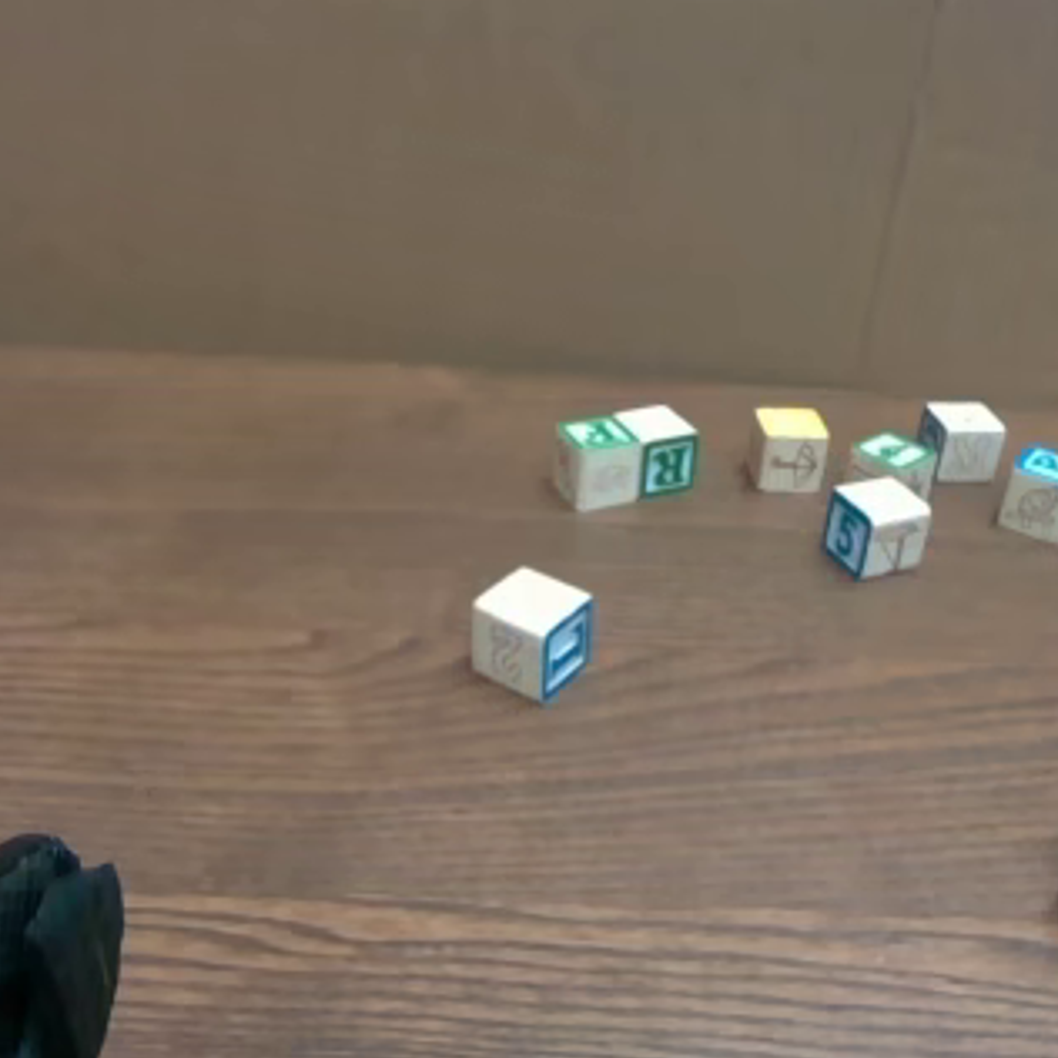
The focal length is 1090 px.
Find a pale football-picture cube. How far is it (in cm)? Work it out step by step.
Location: (534, 614)
Opposite edges: (475, 604), (589, 661)
Apparent span = sqrt((589 - 475)^2 + (661 - 604)^2) = 127 px
Actual span: about 4.5 cm
Depth = focal length * actual span / apparent span = 1090 * 4.5 / 127 = 38.6 cm
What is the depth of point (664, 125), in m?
0.562
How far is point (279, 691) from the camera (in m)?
0.369
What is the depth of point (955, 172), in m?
0.570
